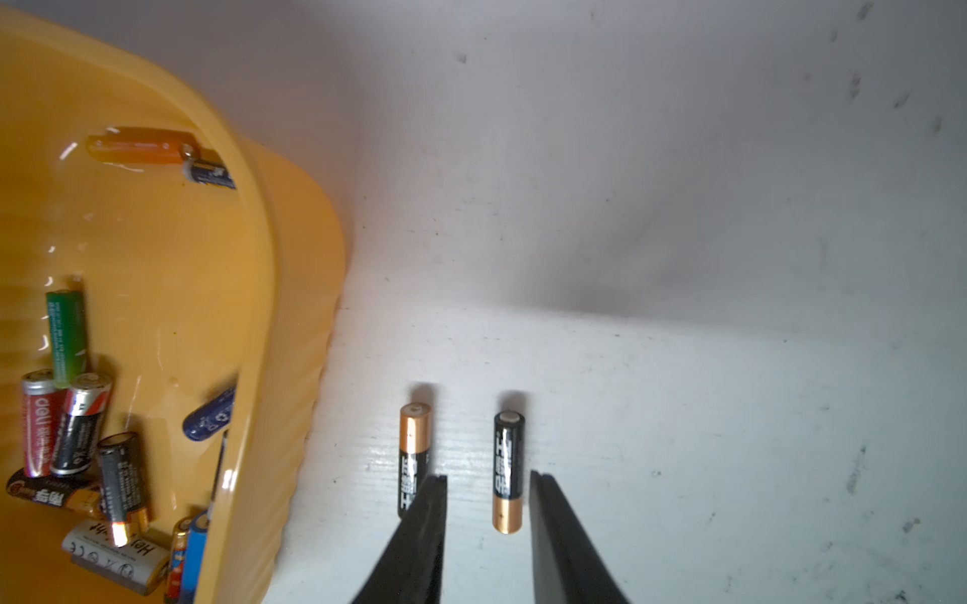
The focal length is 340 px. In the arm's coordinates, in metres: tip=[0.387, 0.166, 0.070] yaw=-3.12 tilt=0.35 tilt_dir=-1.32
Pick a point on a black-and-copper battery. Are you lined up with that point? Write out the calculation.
Black-and-copper battery: pixel (508, 420)
Going straight down, the gripper lands at: (495, 403)
Gap right in the image ≈ 0.006 m
Gap up in the image ≈ -0.004 m
Image right, in the arm's axes = (cos(yaw), sin(yaw)) = (cos(-3.12), sin(-3.12)) = (-1.000, -0.022)
Image up, in the arm's axes = (-sin(yaw), cos(yaw)) = (0.022, -1.000)
Move = gap right · image right + gap up · image up = 0.006 · (-1.000, -0.022) + (-0.004) · (0.022, -1.000) = (-0.006, 0.004) m
New position = tip + move = (0.387, 0.166) + (-0.006, 0.004) = (0.381, 0.170) m
Distance to move = √((-0.006)² + 0.004²) = 0.007 m
Lined up (within 0.02 m)? 0.007 < 0.02, so yes
